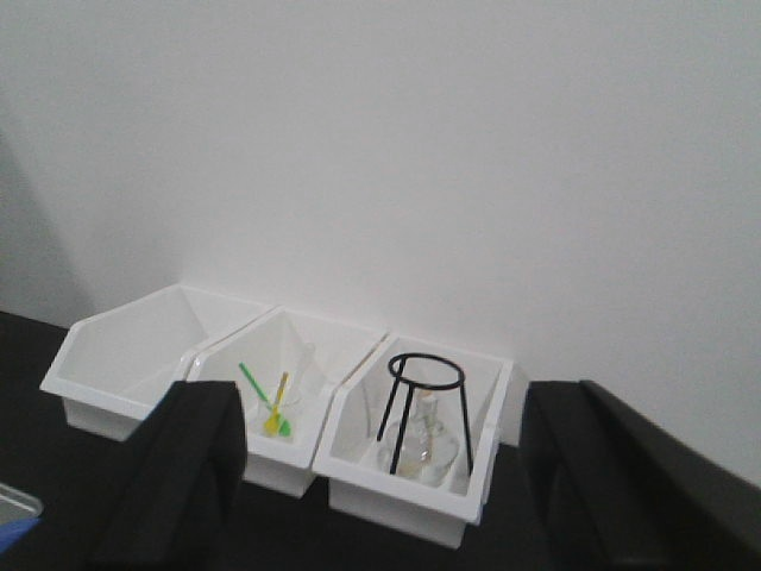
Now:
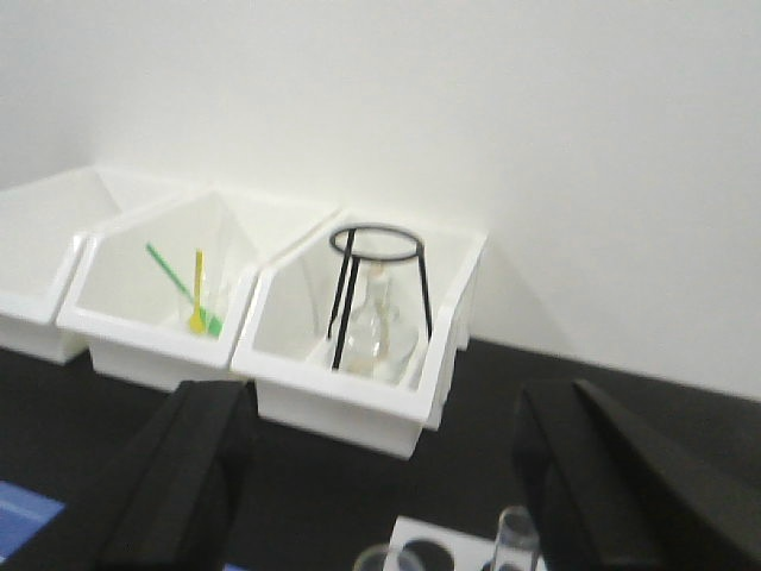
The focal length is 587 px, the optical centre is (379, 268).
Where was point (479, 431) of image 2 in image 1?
[510, 531]
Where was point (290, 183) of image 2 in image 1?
[347, 307]
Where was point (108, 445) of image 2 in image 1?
hidden
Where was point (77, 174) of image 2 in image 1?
[169, 292]
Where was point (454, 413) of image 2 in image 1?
[491, 510]
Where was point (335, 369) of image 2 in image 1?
[394, 473]
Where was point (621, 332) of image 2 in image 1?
hidden
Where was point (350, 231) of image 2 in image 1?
[402, 357]
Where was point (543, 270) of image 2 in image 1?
hidden
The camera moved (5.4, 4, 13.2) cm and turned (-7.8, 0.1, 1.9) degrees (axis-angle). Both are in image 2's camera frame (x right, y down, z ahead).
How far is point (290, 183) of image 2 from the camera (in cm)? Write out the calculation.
In image 1: (347, 307)
Lens distortion: small
Corrected for the turn = (347, 307) rotated by (7.8, -0.1, -1.9) degrees = (346, 228)
Disparity in x = 346 - 290 = 56 px
Pixels from centre = 346 - 379 = -33 px
Depth = (focal length · move right - pixels from centre · move ahead) / disparity = (587 · 5.4 - (-33) · 13.2) / 56 = (3169.8 - (-435.6)) / 56 = 3605.4 / 56 = 64.4 cm
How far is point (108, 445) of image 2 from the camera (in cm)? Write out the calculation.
In image 1: hidden, so can't triangulate
Depth ≈ 43.7 cm
